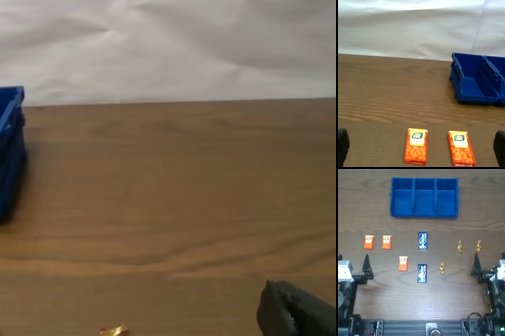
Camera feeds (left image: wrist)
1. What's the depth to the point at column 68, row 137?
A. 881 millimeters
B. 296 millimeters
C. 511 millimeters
C. 511 millimeters
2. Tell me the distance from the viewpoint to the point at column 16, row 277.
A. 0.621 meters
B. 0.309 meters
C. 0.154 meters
B. 0.309 meters
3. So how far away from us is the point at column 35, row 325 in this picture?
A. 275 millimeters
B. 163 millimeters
A. 275 millimeters
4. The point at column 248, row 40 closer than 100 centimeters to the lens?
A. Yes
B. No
A. Yes
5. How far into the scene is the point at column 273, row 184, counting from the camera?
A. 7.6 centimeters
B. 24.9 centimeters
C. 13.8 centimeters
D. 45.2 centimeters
D. 45.2 centimeters
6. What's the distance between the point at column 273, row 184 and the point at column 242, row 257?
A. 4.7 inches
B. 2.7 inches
A. 4.7 inches
